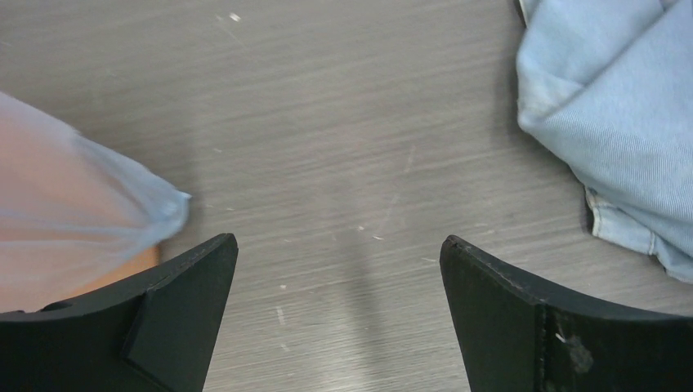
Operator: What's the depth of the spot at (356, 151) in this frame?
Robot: 34.2 cm
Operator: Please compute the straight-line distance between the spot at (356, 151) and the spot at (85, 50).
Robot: 34.4 cm
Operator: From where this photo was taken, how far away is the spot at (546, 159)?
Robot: 32.3 cm
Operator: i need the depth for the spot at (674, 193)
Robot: 24.7 cm
